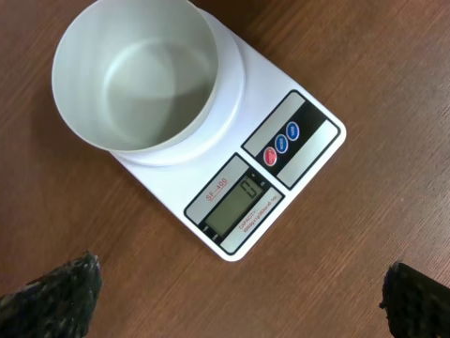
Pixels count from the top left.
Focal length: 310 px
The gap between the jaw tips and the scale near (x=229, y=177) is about 163 millimeters.
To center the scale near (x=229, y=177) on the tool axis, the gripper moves 15 millimeters to the left and 46 millimeters down.
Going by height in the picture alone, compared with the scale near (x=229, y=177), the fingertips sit lower.
